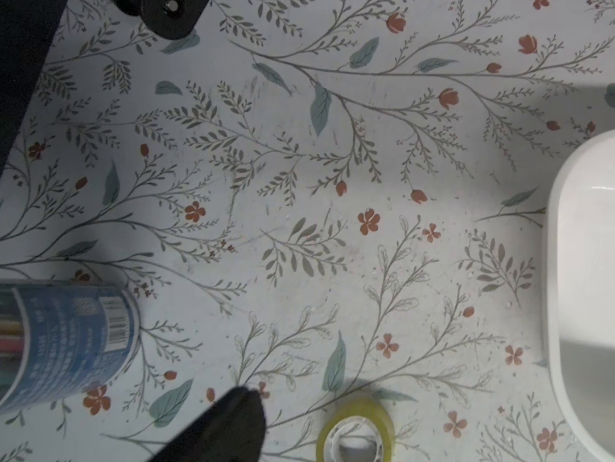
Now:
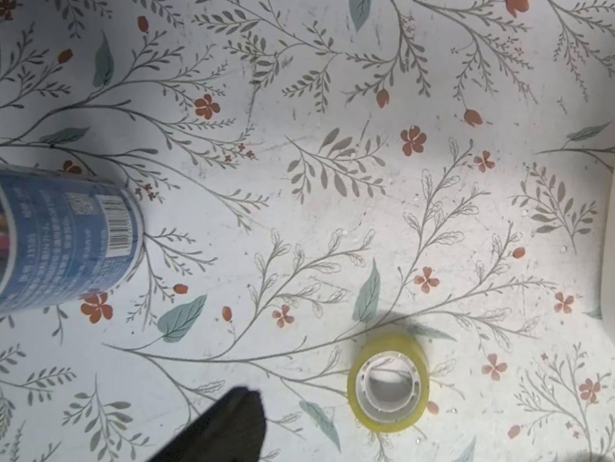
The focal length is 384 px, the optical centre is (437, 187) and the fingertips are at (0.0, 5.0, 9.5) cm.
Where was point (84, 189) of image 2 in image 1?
[90, 293]
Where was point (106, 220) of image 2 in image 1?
[106, 318]
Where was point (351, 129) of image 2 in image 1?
[315, 217]
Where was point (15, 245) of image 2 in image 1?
[28, 347]
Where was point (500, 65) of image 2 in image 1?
[438, 150]
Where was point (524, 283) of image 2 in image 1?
[475, 340]
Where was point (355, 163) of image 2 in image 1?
[320, 246]
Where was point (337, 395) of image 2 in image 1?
out of view
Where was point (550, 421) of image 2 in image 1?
out of view
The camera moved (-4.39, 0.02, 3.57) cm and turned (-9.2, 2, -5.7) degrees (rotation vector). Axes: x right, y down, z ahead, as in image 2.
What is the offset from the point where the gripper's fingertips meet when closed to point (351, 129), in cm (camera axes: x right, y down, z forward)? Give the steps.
Same point in image 1: (315, 217)
Lens distortion: small
With the camera's turn undone = (315, 217) rotated by (9.2, -2, 5.7) degrees = (300, 142)
Parallax in x = 300 − 351 = -51 px
Pixels from centre = 300 − 437 = -137 px
Depth = (focal length × move right − pixels from centre × move ahead) / parallax = (384 × (-4.39) − (-137) × 3.57) / (-51) = (-1685.76 − (-489.09)) / (-51) = -1196.67 / (-51) = 23.5 cm
Right of the camera ≈ -5.3 cm
Down from the camera ≈ -3.3 cm
From the fingertips = (right, down, depth) − fingertips = (-5.3, -3.3, 23.5) − (0.0, 5.0, 9.5) = (-5.3, -8.3, 14.0) cm
Would the fingertips close on that exact spot? no
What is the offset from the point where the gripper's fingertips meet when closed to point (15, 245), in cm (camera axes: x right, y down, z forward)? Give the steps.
Same point in image 1: (28, 347)
Lens distortion: small
With the camera's turn undone = (28, 347) rotated by (9.2, -2, 5.7) degrees = (7, 243)
Parallax in x = 7 − 15 = -8 px, too small to triangulate
Estimated depth ≈ 16.0 cm
Right of the camera ≈ -17.7 cm
Down from the camera ≈ 2.3 cm
From the fingertips = (right, down, depth) − fingertips = (-17.7, 2.3, 16.0) − (0.0, 5.0, 9.5) = (-17.7, -2.7, 6.5) cm
Would the fingertips close on that exact spot? no
